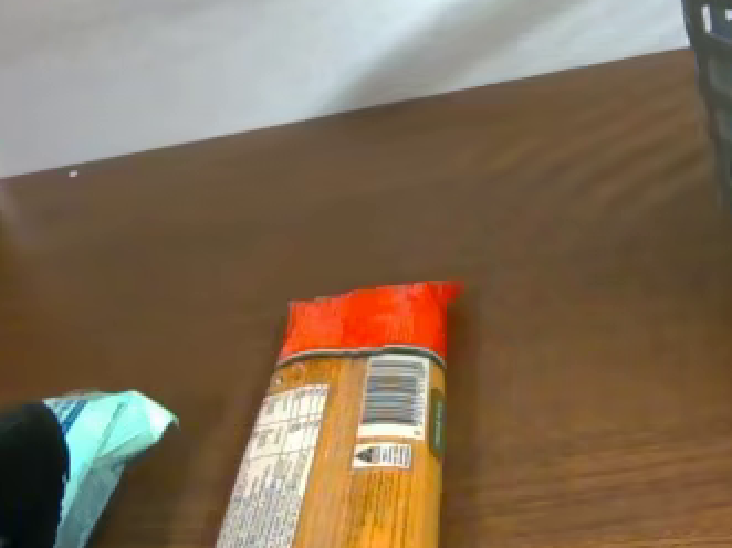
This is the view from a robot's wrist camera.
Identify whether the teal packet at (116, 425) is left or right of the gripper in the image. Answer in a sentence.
That's left.
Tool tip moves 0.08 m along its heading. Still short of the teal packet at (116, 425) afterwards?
yes
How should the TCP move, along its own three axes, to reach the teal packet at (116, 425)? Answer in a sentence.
It's 0.147 m to the left, 0.163 m down and 0.166 m forward in the gripper's frame.
